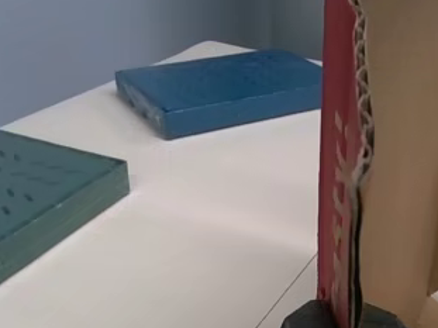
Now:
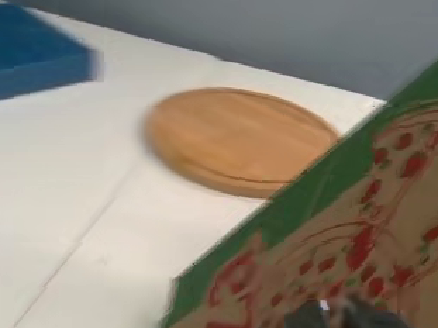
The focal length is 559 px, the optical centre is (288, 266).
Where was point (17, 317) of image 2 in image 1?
[297, 262]
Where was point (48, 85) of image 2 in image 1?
[306, 107]
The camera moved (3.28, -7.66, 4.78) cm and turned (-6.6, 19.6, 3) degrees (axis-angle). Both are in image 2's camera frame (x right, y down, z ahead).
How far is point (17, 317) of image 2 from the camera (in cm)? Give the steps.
In image 1: (297, 262)
Lens distortion: small
Without the rotation = (297, 262) rotated by (6.6, -19.6, -3) degrees = (96, 199)
Disparity in y = 199 - 317 = -118 px
Pixels from centre = 199 - 266 = -67 px
Depth = (focal length * move down - pixels from centre * move ahead) / disparity = (559 * (-7.66) - (-67) * 4.78) / (-118) = (-4281.94 - (-320.26)) / (-118) = -3961.68 / (-118) = 33.6 cm
